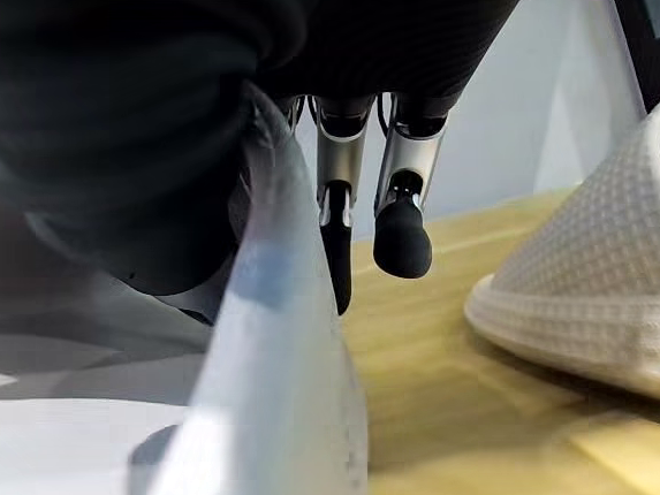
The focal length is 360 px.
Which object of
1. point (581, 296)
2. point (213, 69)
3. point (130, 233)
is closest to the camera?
point (213, 69)

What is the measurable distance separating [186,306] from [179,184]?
0.136 ft

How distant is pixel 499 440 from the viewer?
133 millimetres

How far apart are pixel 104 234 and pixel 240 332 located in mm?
39

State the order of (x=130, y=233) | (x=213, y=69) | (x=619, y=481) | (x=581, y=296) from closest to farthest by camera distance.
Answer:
1. (x=213, y=69)
2. (x=130, y=233)
3. (x=619, y=481)
4. (x=581, y=296)

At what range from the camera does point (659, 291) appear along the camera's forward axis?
0.116m

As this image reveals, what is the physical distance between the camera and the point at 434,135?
12.8 cm

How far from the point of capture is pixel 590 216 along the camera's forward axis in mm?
131

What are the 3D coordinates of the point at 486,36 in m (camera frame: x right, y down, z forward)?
(0.030, -0.040, 0.075)

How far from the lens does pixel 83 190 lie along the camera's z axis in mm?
65

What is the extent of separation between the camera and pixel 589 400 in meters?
0.141

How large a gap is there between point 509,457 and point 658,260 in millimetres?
80

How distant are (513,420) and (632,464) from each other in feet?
0.120

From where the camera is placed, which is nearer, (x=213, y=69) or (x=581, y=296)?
(x=213, y=69)

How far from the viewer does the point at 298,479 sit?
0.187 feet

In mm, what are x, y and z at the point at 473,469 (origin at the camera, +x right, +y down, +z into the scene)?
(51, 78, 125)

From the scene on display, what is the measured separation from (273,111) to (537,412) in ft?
0.479

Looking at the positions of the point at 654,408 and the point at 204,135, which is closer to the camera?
the point at 204,135

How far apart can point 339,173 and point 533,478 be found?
0.127 metres

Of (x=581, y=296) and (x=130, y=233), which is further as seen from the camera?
(x=581, y=296)

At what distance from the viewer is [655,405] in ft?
0.409

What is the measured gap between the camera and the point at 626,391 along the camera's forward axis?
135 millimetres

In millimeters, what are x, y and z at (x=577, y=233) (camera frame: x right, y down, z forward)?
(86, -5, 132)
